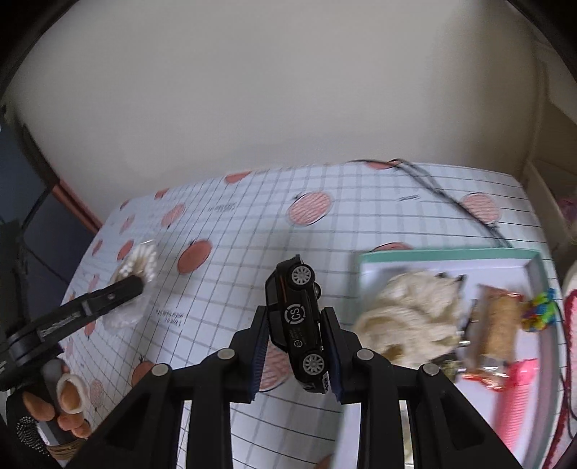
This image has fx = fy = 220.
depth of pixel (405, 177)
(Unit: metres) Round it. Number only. 0.29
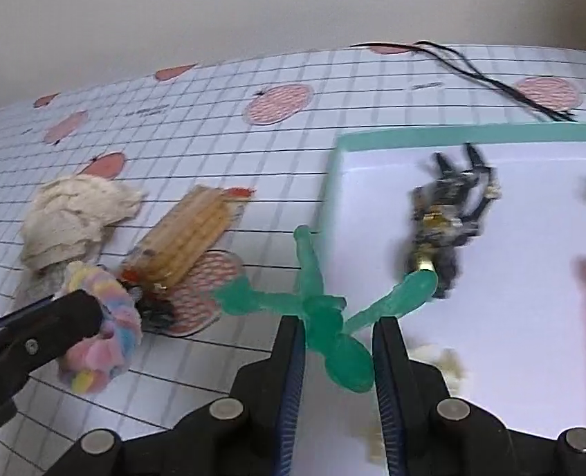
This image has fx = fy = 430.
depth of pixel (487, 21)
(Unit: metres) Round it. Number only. 0.43
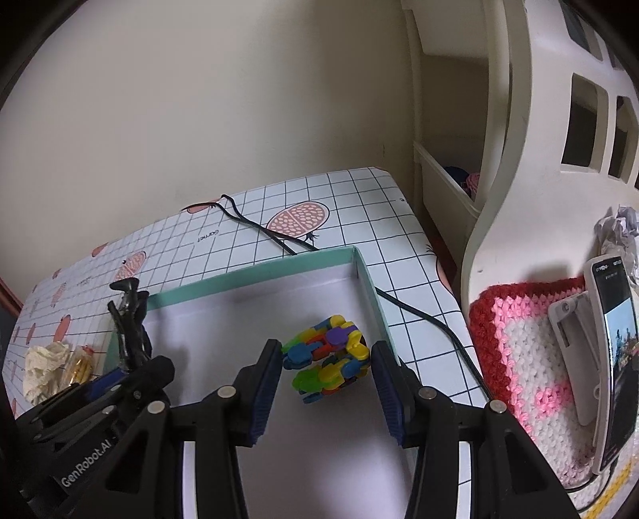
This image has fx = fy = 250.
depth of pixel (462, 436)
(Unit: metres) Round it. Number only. 0.06
